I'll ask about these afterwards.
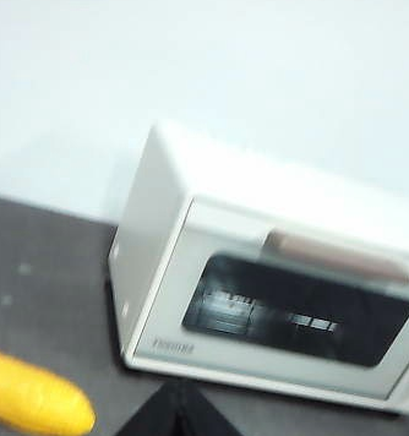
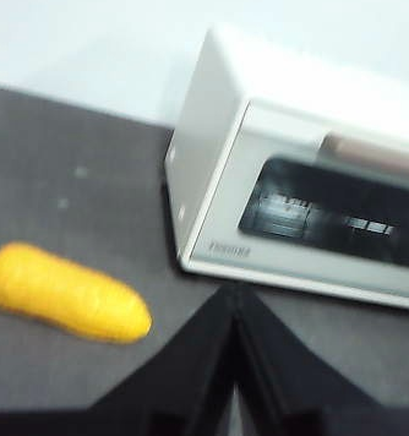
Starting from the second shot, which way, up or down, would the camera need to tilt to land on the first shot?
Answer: Up.
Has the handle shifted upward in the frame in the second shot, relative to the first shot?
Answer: Yes.
